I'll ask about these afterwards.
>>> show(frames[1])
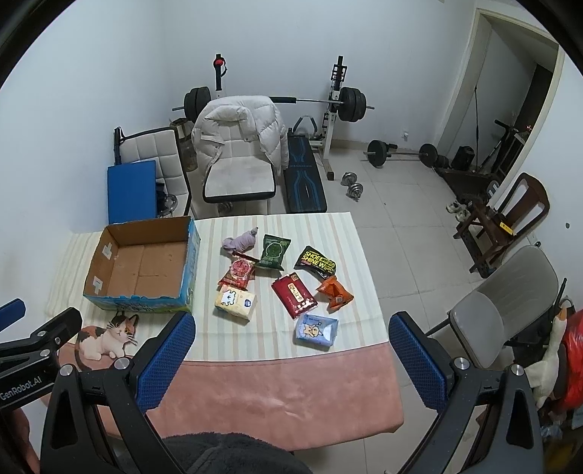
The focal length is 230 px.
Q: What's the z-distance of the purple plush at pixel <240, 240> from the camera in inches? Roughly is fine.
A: 26 in, roughly.
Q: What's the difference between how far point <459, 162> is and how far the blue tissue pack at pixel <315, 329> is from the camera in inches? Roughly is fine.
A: Point <459, 162> sits 71 in further back.
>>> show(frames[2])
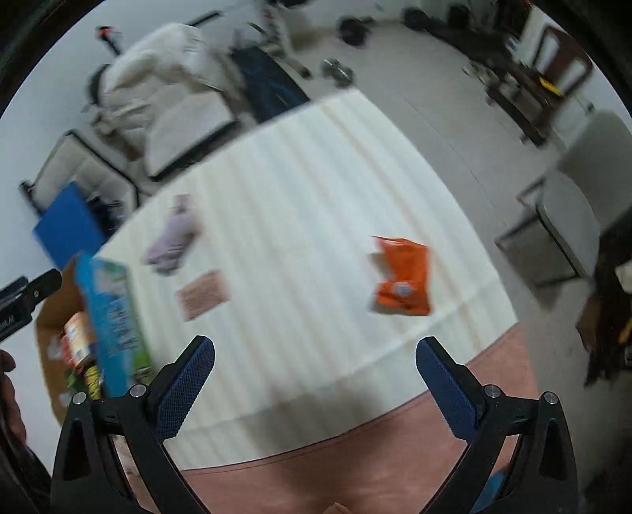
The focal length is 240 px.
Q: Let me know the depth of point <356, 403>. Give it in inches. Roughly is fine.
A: It's about 10 in away.
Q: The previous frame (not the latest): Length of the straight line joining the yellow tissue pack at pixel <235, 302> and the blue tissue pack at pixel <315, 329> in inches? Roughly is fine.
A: They're about 8 in apart.
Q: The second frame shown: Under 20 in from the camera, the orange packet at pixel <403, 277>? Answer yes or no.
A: yes
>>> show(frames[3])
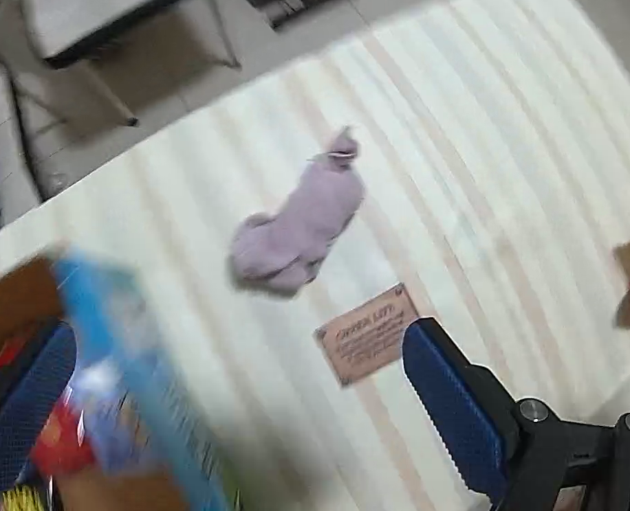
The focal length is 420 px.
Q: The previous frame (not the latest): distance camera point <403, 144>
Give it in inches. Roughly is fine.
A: Close to 12 in.
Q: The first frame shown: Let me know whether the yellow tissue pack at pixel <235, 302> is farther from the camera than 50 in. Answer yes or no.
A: no
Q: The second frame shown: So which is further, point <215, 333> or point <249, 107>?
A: I'd go with point <249, 107>.
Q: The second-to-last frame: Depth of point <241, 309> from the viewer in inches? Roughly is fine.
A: It's roughly 11 in from the lens.
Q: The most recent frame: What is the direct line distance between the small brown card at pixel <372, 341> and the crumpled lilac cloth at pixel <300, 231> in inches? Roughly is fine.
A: Straight line: 4 in.
